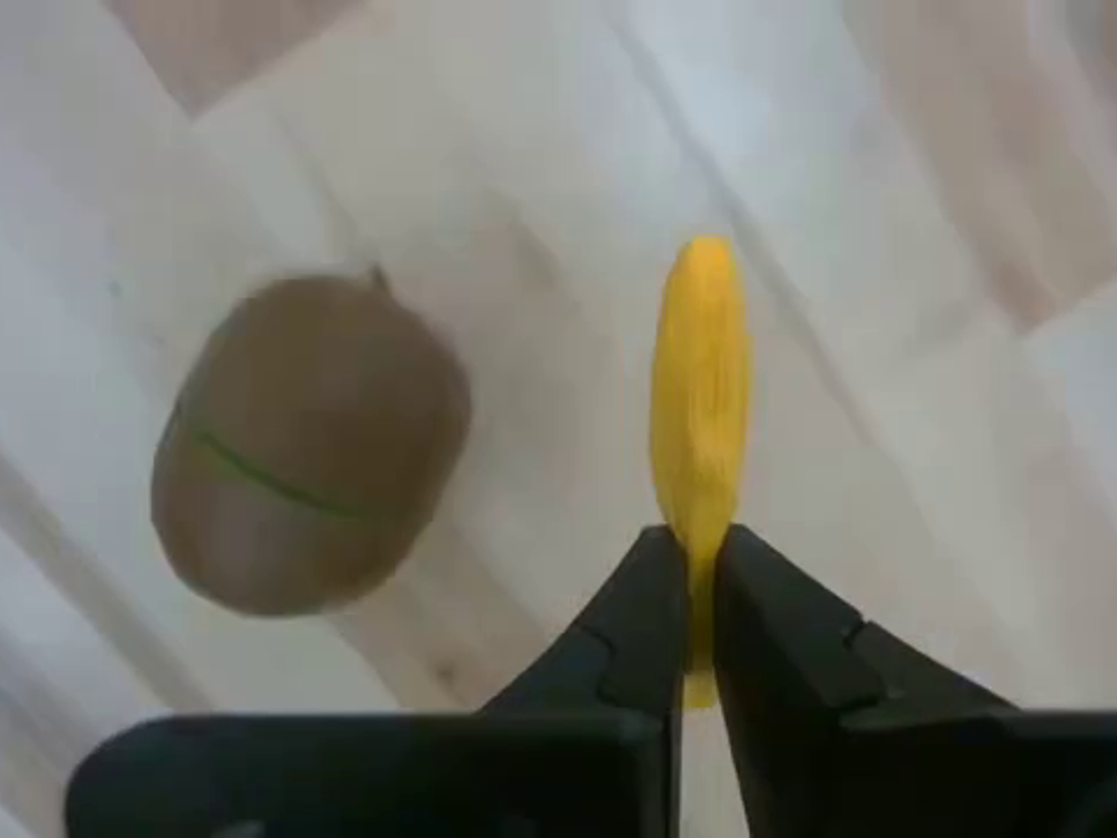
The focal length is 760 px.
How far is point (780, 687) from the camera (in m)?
0.070
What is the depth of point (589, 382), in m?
0.175
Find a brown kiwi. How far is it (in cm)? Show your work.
Location: (310, 443)
Edges: (223, 603), (390, 297)
Apparent size = sqrt((390 - 223)**2 + (603 - 297)**2) = 349 px
True size ~ 6.3 cm
Distance from the camera = focal length * true size / apparent size = 760 * 6.3 / 349 = 13.7 cm
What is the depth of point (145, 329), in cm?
16.2
